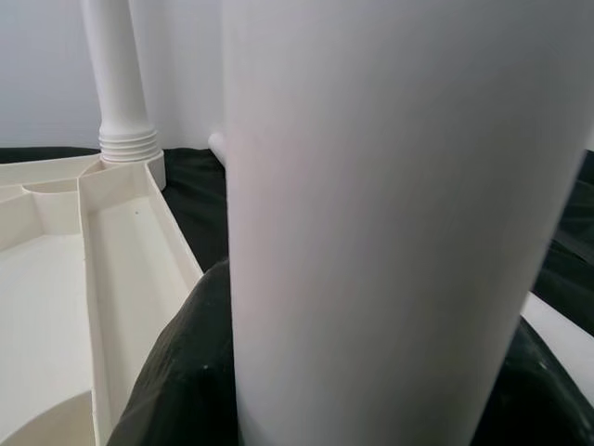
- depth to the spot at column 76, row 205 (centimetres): 30
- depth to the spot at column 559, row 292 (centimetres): 25
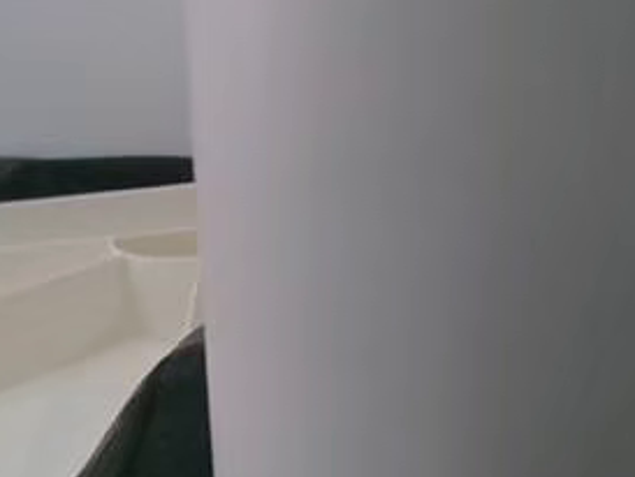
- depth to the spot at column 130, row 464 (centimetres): 7
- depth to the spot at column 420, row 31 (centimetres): 5
